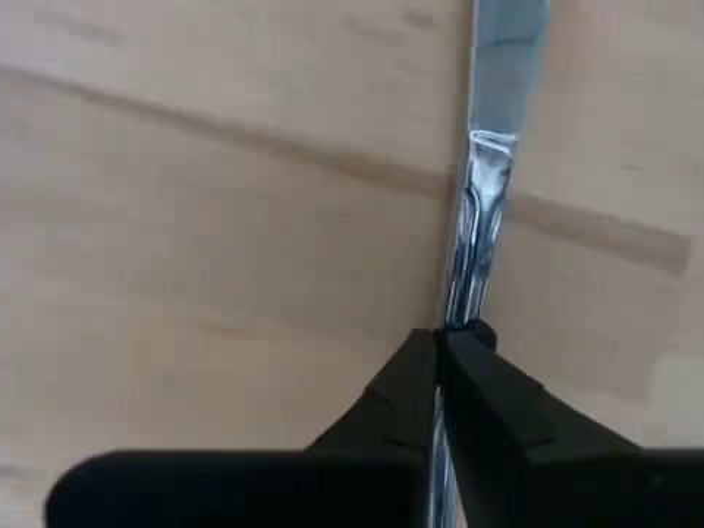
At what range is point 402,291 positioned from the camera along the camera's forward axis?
0.357 ft

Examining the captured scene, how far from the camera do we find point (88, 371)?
0.110m

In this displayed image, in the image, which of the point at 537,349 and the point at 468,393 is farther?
the point at 537,349

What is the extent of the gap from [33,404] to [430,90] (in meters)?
0.112

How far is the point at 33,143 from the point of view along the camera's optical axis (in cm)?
10.1

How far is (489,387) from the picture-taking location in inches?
2.87

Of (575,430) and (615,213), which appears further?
(615,213)

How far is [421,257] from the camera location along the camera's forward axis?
108 mm

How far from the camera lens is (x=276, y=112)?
0.334 feet

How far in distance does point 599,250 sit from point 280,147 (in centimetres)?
7.7

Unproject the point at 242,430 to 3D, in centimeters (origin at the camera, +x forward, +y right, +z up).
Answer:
(11.3, -2.5, -3.9)

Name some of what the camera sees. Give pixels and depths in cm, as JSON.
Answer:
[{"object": "knife", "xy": [481, 175], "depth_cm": 10.4}]

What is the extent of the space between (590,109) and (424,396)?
77 millimetres

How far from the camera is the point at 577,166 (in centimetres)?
10.5

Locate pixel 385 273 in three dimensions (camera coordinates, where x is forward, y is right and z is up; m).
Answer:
(0.108, 0.008, -0.002)

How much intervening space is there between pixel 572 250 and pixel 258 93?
79 mm

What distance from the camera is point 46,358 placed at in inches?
4.28
